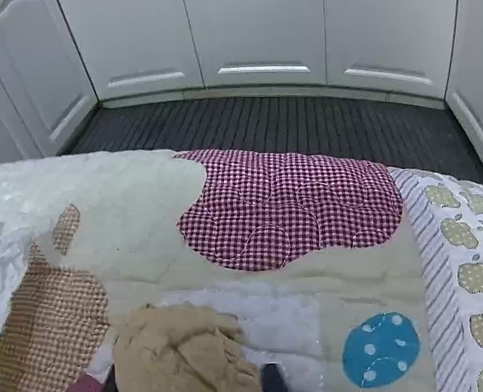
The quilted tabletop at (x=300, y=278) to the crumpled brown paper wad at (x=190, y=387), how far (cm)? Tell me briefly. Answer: Roughly 7.4 centimetres.
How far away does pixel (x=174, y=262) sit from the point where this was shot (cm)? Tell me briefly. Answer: Close to 15.8 centimetres.
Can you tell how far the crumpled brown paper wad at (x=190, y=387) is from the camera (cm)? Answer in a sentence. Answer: The camera is 8.2 centimetres from the crumpled brown paper wad at (x=190, y=387).
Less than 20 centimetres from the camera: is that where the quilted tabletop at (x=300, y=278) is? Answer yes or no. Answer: yes
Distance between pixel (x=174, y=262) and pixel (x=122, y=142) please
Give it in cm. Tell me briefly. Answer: About 115.1 centimetres, straight-line.
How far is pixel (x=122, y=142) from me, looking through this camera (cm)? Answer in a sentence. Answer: It's about 121.7 centimetres away.
